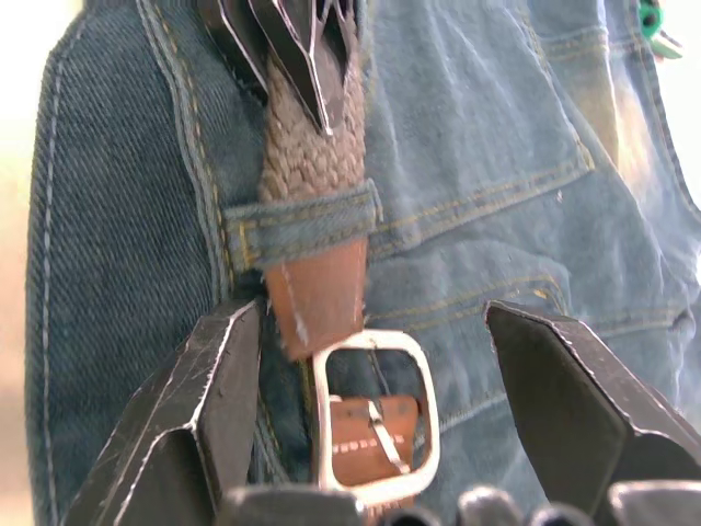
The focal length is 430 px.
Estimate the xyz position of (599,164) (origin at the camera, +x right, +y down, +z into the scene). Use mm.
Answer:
(150, -58, 258)

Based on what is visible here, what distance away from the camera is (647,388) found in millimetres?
62

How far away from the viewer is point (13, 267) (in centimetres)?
8.7

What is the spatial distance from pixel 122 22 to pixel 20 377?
82 millimetres

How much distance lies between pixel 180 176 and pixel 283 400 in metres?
0.060

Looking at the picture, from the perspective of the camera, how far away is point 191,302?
99 millimetres

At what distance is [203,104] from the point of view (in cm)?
10.3

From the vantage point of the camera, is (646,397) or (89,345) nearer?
(646,397)

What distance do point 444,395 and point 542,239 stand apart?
0.339 ft

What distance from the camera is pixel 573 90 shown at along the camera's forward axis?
26.0 centimetres

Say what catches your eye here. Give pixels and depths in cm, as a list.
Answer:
- braided belt [312, 148]: 10.5 cm
- silver buckle [372, 411]: 11.6 cm

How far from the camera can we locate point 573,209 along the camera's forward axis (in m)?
0.230

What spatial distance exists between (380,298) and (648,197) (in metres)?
0.269

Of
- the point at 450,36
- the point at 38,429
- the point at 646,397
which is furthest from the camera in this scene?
the point at 450,36

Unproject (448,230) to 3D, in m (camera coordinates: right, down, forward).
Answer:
(0.037, -0.011, 0.163)

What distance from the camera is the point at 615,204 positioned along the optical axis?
0.256 meters

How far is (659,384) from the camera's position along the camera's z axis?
23.5 centimetres

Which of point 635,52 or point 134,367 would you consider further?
point 635,52
